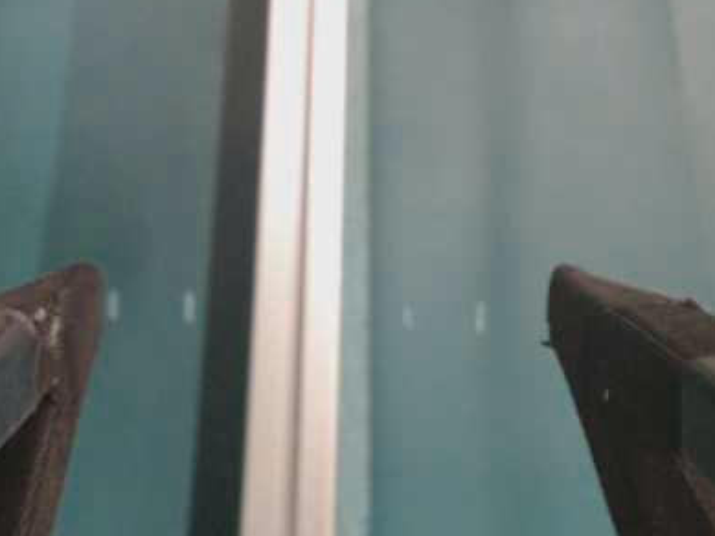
Which is closer: the spot at column 453, row 48, the spot at column 565, row 485? Answer in JSON.
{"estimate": "spot at column 565, row 485"}
the depth at the spot at column 350, row 246 in cm? Round it. Answer in JSON.
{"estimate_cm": 48}
Tell me the distance from the viewpoint to the spot at column 149, row 469. (in cm) Round it. Answer in JSON.
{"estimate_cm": 45}
